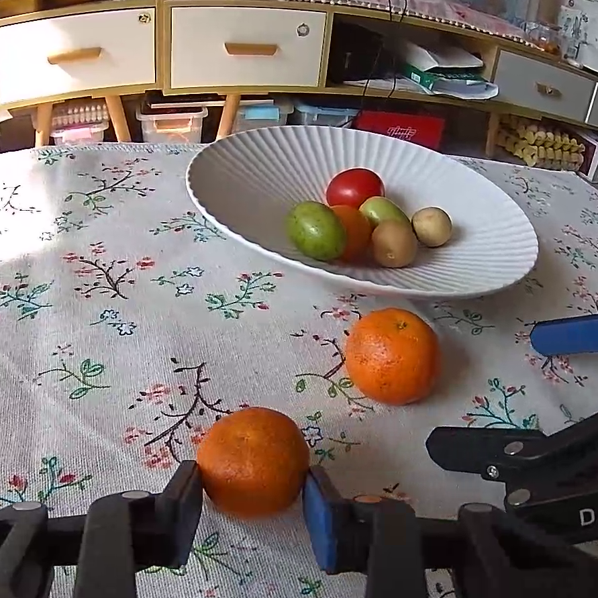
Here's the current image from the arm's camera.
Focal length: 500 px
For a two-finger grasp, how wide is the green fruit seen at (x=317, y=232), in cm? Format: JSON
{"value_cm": 3.4}
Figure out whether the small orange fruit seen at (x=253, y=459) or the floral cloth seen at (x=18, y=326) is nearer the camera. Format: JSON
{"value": "small orange fruit"}
